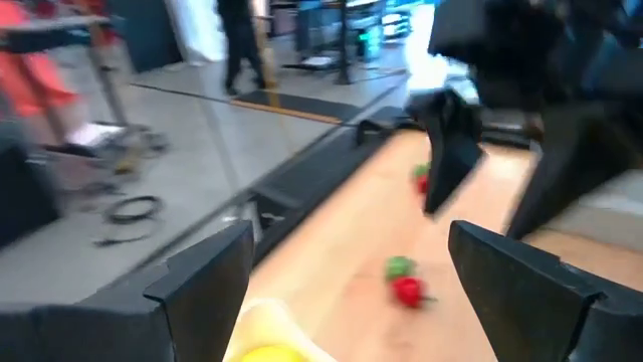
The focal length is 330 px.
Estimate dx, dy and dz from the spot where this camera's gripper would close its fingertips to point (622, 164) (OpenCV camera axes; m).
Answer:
(0.138, -0.029, 0.050)

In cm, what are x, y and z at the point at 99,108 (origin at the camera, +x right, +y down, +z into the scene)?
(-235.2, -80.5, 338.3)

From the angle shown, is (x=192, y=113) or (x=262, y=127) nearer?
(x=262, y=127)

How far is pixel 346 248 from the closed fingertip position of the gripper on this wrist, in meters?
0.334

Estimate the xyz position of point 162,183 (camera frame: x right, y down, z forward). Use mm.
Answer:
(-1157, -9, 2318)

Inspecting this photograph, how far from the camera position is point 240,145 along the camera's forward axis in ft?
9.104

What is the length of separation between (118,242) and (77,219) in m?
0.442

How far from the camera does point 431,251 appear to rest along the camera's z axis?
42.5 centimetres

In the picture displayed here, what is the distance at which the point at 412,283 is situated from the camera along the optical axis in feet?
1.173

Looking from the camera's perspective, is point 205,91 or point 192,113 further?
point 205,91

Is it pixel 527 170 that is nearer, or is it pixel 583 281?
pixel 583 281

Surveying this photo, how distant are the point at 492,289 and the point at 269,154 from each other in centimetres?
257.5

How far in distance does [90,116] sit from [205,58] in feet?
8.008

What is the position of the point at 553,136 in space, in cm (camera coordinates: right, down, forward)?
(11.7, -2.5, 16.4)

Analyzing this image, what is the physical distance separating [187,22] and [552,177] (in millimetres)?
5748

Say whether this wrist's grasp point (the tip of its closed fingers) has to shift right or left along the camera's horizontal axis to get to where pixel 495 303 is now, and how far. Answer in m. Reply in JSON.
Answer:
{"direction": "right", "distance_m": 0.035}

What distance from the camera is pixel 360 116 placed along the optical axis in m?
3.187

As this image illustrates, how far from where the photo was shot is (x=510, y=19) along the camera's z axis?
0.164m

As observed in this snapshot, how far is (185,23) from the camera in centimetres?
486.7

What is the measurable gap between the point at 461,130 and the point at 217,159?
8.279 ft

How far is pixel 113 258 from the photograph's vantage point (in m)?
1.693

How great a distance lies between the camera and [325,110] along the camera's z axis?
11.034 feet

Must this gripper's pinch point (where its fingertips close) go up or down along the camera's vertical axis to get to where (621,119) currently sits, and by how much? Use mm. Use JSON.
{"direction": "up", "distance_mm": 49}

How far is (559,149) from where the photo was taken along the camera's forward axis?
162 millimetres

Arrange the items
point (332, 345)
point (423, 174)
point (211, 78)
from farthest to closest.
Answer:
point (211, 78)
point (423, 174)
point (332, 345)

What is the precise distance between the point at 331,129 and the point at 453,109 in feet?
9.052

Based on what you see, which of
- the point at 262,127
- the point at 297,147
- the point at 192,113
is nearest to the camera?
the point at 297,147
